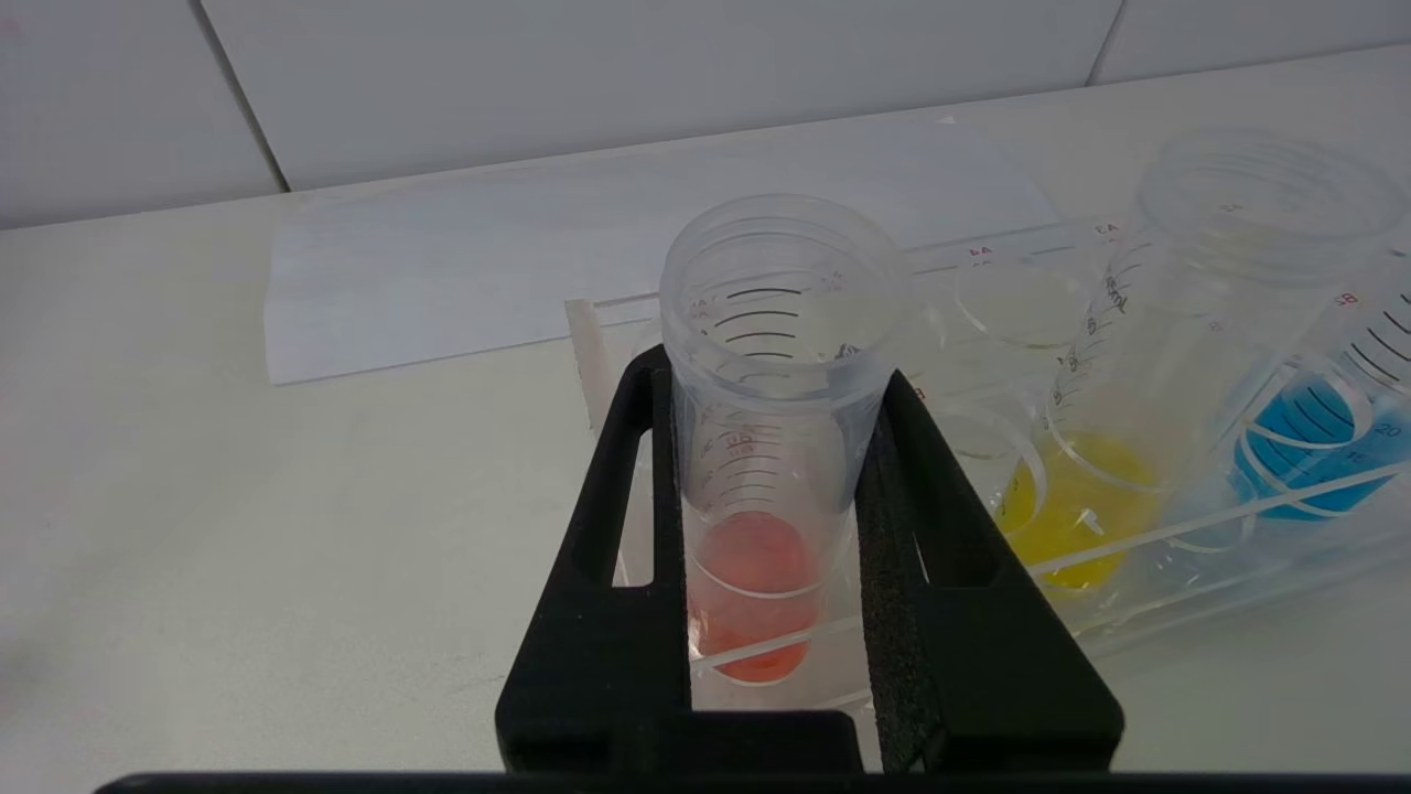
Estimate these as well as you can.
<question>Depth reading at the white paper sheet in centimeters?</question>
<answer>26.8</answer>
